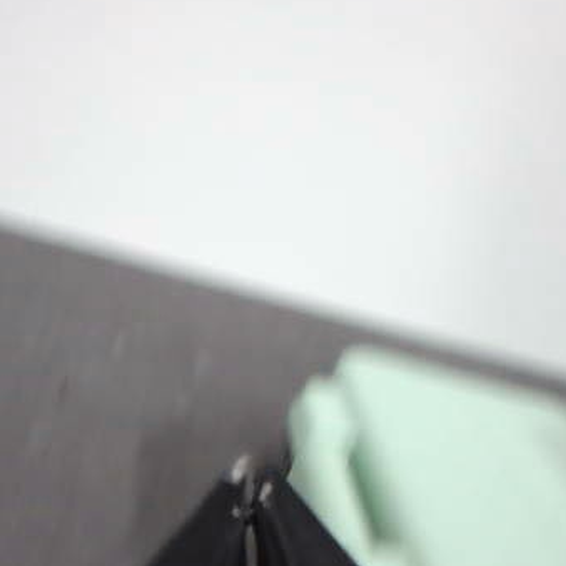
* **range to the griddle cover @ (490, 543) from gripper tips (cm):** 20
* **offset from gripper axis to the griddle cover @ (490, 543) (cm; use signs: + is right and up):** [9, -12]
